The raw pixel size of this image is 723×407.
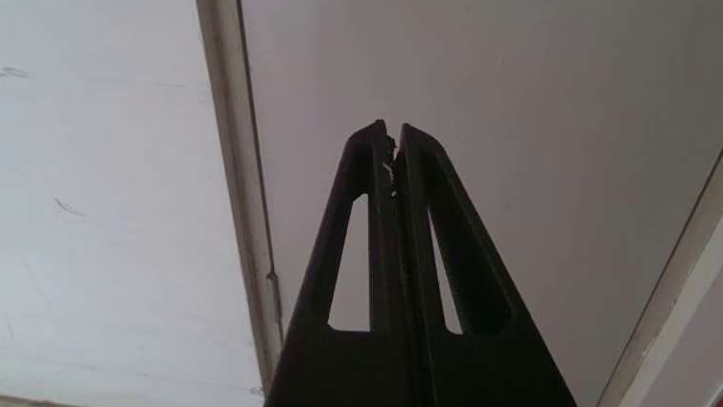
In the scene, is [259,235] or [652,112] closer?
[652,112]

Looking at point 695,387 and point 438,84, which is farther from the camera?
point 695,387

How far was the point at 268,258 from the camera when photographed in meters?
0.869

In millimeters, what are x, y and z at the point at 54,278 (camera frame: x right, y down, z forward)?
(-451, 110, 908)

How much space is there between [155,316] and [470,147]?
0.547 m

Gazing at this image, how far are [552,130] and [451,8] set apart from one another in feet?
0.586

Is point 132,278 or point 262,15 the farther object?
point 132,278

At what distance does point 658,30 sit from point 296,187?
16.82 inches

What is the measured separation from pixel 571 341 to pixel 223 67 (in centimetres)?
61.1

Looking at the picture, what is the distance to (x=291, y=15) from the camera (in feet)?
2.005

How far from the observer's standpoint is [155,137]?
696 millimetres

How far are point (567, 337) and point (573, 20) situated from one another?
486mm

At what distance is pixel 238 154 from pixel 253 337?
33.2cm

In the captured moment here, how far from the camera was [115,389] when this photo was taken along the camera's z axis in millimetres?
1118

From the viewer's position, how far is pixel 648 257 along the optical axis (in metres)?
0.776

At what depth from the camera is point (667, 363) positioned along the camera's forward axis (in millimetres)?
855

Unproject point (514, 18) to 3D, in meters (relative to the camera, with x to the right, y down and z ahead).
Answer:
(0.145, -0.176, 0.588)

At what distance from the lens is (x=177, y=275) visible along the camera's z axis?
86.7 centimetres

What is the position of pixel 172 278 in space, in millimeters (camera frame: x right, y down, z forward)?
(-264, 104, 872)

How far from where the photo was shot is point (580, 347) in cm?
91.2

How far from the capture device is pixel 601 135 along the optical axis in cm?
66.5
